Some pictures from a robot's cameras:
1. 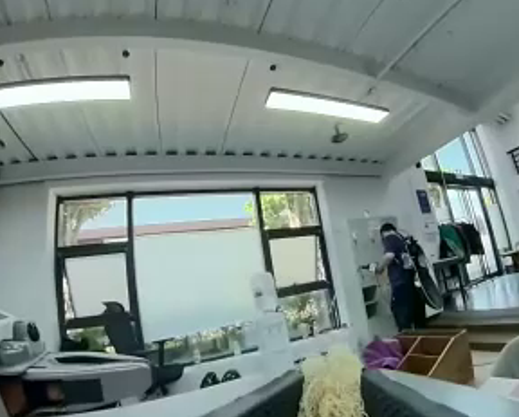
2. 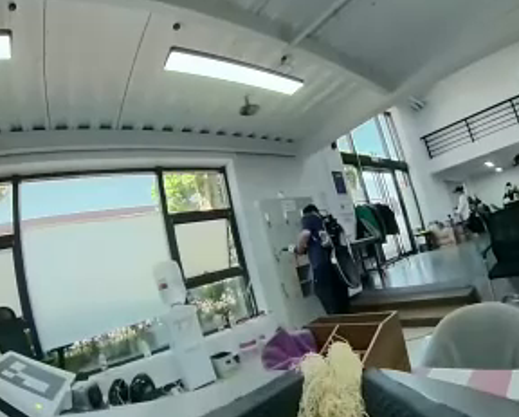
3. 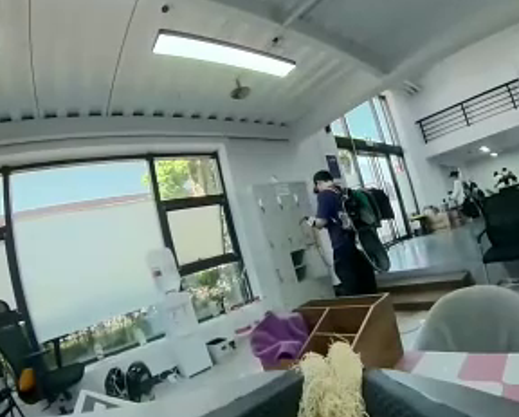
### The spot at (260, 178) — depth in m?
Looking through the camera, the spot at (260, 178) is about 3.96 m away.

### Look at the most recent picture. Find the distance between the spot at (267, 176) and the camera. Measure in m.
The spot at (267, 176) appears at a camera distance of 4.03 m.

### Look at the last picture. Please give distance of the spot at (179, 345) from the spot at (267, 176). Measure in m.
The distance separating the spot at (179, 345) and the spot at (267, 176) is roughly 2.50 m.

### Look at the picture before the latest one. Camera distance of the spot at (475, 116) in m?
The z-distance from the camera to the spot at (475, 116) is 5.00 m.

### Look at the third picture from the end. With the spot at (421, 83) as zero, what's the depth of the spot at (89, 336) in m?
Measured from the camera, the spot at (89, 336) sits behind the spot at (421, 83) by 0.69 m.

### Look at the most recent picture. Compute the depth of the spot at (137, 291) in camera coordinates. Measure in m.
Relative to the camera, the spot at (137, 291) sits at a depth of 3.12 m.

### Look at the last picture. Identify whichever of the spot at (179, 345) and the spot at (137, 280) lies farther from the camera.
Of the spot at (179, 345) and the spot at (137, 280), the camera is farther from the spot at (137, 280).

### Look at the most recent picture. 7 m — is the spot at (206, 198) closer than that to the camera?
Yes.

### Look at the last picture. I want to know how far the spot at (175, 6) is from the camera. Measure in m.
The spot at (175, 6) sits 1.84 m from the camera.

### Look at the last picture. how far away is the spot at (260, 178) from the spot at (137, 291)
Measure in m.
Going straight from the spot at (137, 291) to the spot at (260, 178) covers 2.16 m.

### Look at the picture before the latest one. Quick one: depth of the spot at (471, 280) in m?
Seen from the camera, the spot at (471, 280) lies at a depth of 2.36 m.

